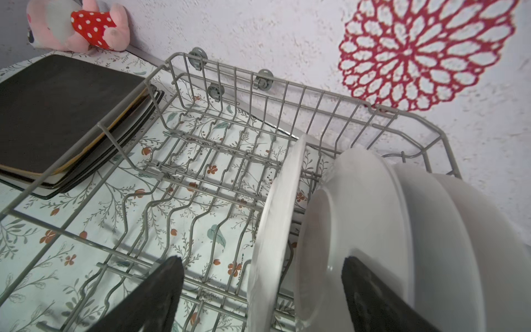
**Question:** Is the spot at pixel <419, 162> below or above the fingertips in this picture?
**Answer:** Above

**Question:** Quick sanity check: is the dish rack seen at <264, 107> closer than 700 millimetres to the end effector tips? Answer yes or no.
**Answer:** Yes

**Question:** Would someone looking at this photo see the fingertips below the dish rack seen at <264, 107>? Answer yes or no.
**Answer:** Yes

